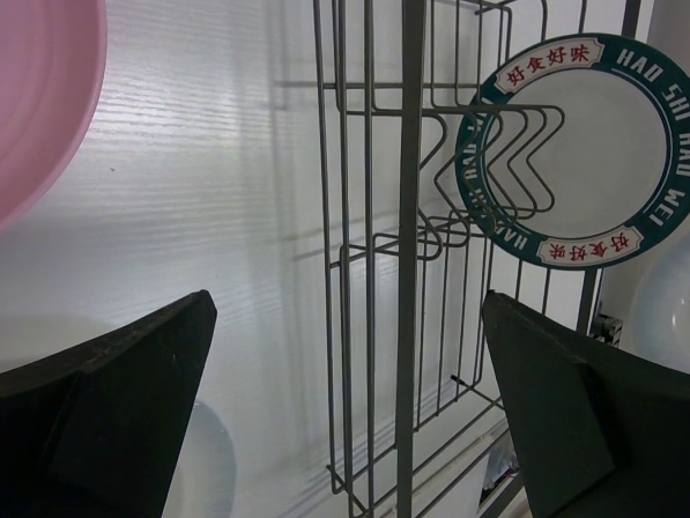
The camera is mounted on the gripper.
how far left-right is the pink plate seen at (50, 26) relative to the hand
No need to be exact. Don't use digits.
Left: five inches
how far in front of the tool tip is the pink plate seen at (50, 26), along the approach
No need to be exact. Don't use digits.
Four inches
